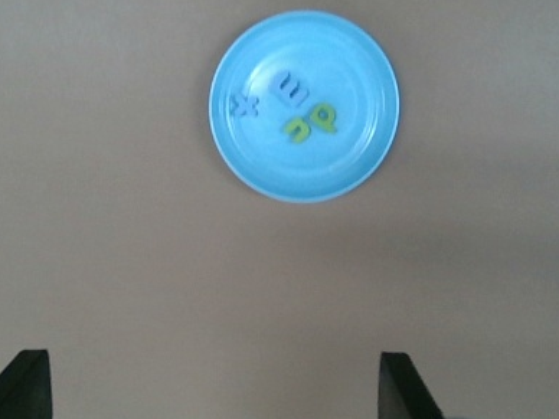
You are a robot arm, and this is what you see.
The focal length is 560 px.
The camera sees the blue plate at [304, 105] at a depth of 0.60 meters.
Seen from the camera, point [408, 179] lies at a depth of 0.63 meters.
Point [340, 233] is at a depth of 0.64 meters.
